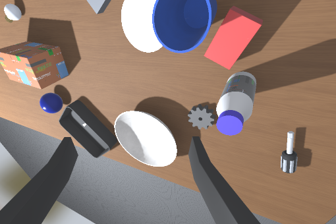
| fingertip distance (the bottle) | 17.4 cm |
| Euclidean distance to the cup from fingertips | 25.9 cm |
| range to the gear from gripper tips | 27.8 cm |
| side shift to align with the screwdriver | 26.2 cm to the right |
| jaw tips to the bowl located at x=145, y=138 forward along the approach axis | 28.1 cm |
